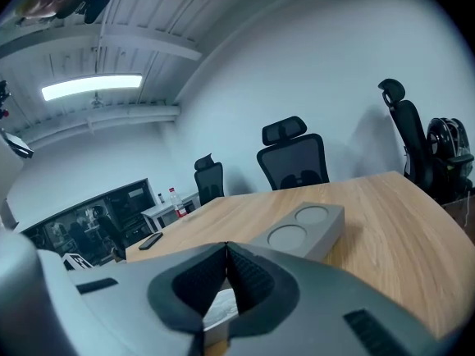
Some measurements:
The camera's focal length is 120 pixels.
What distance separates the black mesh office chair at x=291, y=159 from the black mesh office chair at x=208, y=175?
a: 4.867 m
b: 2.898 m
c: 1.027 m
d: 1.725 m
c
